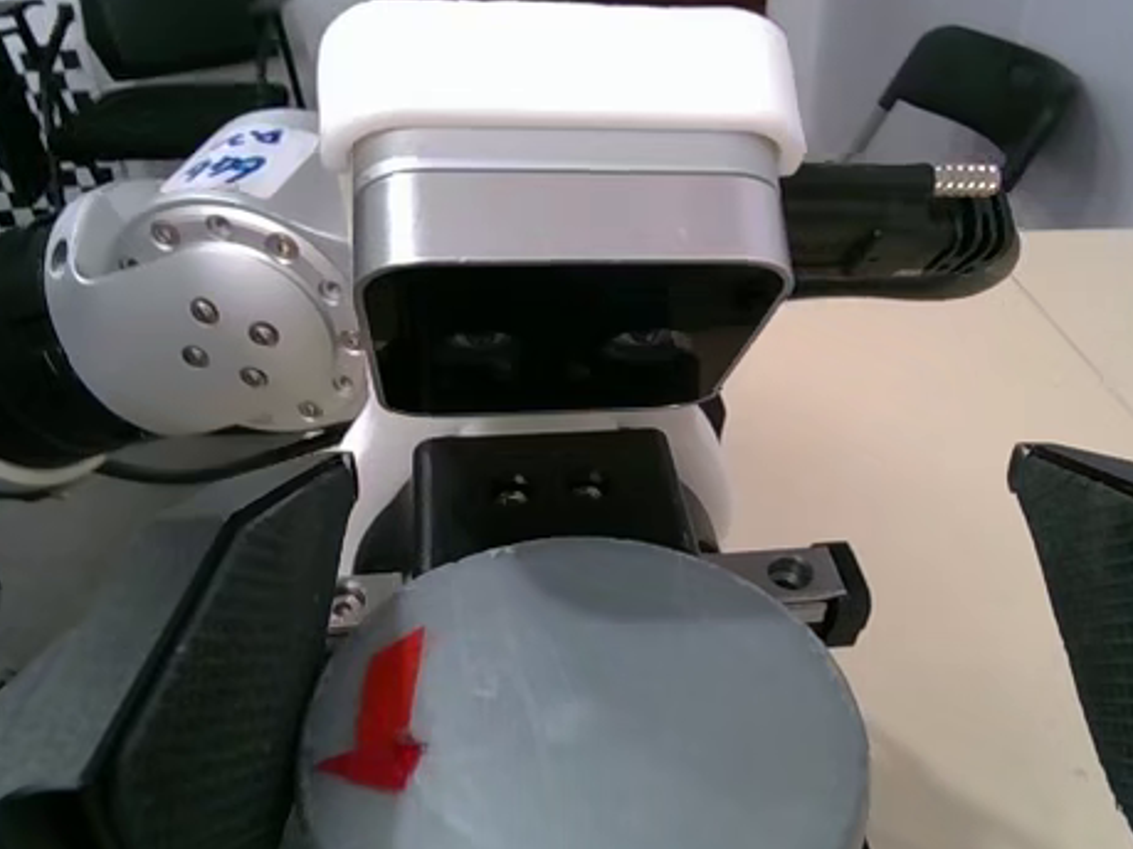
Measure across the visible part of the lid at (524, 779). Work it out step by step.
Physical size ≈ 4.5 cm
Opposite edges: (299, 779), (870, 779)
Size in pixels = 870 - 299 = 571 px
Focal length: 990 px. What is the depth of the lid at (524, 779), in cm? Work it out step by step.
Distance from the camera = focal length × physical size / size in pixels = 990 × 4.5 / 571 = 7.8 cm
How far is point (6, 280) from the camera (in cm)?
21.0
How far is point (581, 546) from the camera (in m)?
0.095
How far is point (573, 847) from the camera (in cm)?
7.1
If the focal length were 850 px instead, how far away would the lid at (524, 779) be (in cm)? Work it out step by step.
Distance from the camera = focal length × physical size / size in pixels = 850 × 4.5 / 571 = 6.7 cm
